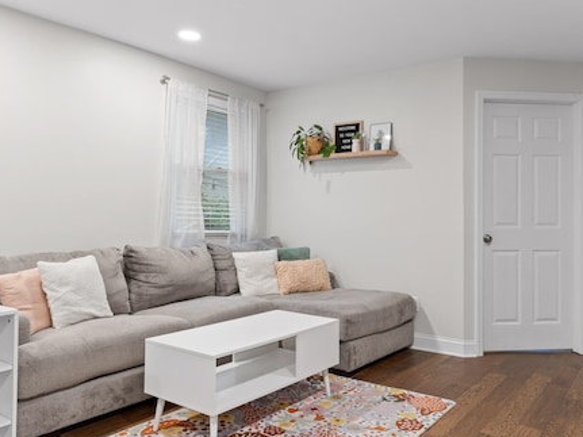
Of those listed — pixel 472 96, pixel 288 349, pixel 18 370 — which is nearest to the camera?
pixel 18 370

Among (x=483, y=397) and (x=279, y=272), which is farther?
(x=279, y=272)

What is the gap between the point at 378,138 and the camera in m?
4.44

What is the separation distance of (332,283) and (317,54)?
2.07m

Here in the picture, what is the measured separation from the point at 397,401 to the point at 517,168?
90.0 inches

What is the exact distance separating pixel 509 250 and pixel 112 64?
3.51m

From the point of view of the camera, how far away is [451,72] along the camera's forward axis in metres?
4.07

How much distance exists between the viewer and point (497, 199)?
13.5 ft

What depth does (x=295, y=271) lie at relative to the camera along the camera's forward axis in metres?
4.32

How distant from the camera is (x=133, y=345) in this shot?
2.79 metres

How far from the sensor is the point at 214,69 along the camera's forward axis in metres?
4.47

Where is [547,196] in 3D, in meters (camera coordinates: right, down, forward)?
(2.16, -0.18, 4.11)

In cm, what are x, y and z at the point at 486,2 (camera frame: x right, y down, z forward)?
(119, -132, 297)

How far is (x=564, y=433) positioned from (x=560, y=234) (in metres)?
2.02

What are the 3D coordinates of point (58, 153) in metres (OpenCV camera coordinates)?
(-1.60, -0.45, 3.49)

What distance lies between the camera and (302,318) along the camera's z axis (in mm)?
3118

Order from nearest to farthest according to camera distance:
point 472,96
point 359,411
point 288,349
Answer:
1. point 359,411
2. point 288,349
3. point 472,96

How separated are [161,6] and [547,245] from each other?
349 cm

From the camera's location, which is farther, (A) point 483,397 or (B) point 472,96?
(B) point 472,96

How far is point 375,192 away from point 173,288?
1.96 metres

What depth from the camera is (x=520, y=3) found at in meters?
2.98

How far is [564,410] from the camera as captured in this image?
285 cm

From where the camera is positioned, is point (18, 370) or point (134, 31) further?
point (134, 31)
